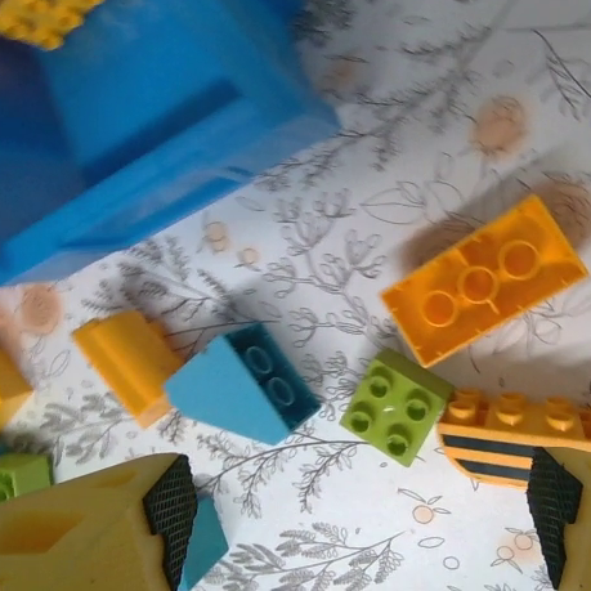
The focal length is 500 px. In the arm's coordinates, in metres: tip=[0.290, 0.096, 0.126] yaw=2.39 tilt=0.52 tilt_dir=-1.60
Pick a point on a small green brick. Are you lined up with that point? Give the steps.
Small green brick: pixel (9, 475)
Spot straight below the gripper: (458, 356)
Offset right in the picture ≈ -0.230 m
Offset up in the picture ≈ -0.072 m
Picture right, in the arm's axes = (cos(yaw), sin(yaw)) = (cos(2.39), sin(2.39)) = (-0.731, 0.683)
Picture up, in the arm's axes = (-sin(yaw), cos(yaw)) = (-0.683, -0.731)
Move = offset right · picture right + offset up · picture up = -0.230 · (-0.731, 0.683) + (-0.072) · (-0.683, -0.731) = (0.217, -0.104) m
Goal = tip + move = (0.290, 0.096) + (0.217, -0.104) = (0.507, -0.008) m
Distance to move = √(0.217² + (-0.104)²) = 0.241 m
Lined up (within 0.02 m)? 0.241 ≥ 0.02, so no
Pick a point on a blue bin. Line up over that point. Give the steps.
Blue bin: pixel (77, 147)
Spot straight below the gripper: (458, 356)
Offset right in the picture ≈ -0.182 m
Offset up in the picture ≈ 0.095 m
Picture right, in the arm's axes = (cos(yaw), sin(yaw)) = (cos(2.39), sin(2.39)) = (-0.731, 0.683)
Picture up, in the arm's axes = (-sin(yaw), cos(yaw)) = (-0.683, -0.731)
Move = offset right · picture right + offset up · picture up = -0.182 · (-0.731, 0.683) + 0.095 · (-0.683, -0.731) = (0.068, -0.194) m
Goal = tip + move = (0.290, 0.096) + (0.068, -0.194) = (0.358, -0.098) m
Distance to move = √(0.068² + (-0.194)²) = 0.206 m
Lined up before moving (within 0.02 m)? 0.206 ≥ 0.02, so no
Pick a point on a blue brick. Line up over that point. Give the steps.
Blue brick: pixel (241, 388)
Spot straight below the gripper: (458, 356)
Offset right in the picture ≈ -0.077 m
Offset up in the picture ≈ -0.011 m
Picture right, in the arm's axes = (cos(yaw), sin(yaw)) = (cos(2.39), sin(2.39)) = (-0.731, 0.683)
Picture up, in the arm's axes = (-sin(yaw), cos(yaw)) = (-0.683, -0.731)
Move = offset right · picture right + offset up · picture up = -0.077 · (-0.731, 0.683) + (-0.011) · (-0.683, -0.731) = (0.064, -0.045) m
Goal = tip + move = (0.290, 0.096) + (0.064, -0.045) = (0.354, 0.051) m
Distance to move = √(0.064² + (-0.045)²) = 0.078 m
Lined up before moving (within 0.02 m)? 0.078 ≥ 0.02, so no
